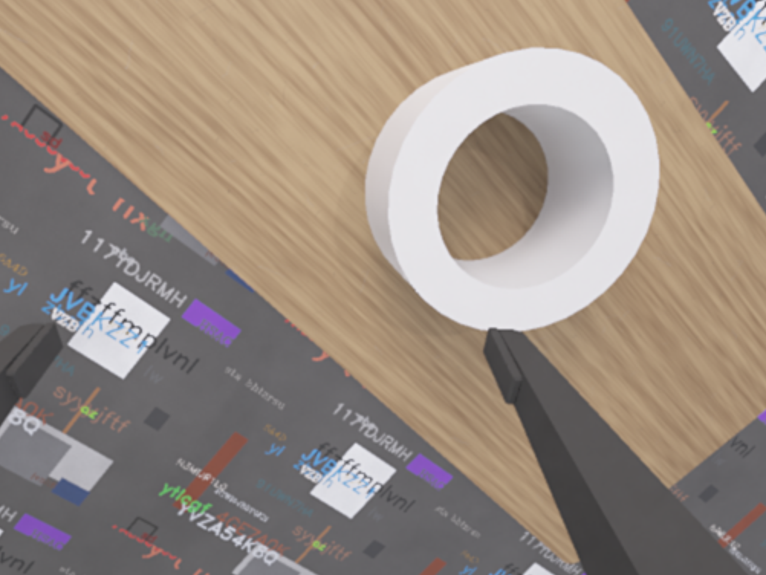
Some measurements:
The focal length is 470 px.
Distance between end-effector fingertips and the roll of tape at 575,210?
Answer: 18.1cm
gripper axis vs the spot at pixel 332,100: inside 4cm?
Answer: yes
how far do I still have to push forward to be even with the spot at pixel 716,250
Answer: 15.4cm
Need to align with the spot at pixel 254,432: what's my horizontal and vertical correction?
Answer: 2.7cm left and 15.1cm down
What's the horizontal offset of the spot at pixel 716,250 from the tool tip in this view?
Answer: 23.1cm right
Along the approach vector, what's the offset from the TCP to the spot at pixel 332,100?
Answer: 15.1cm
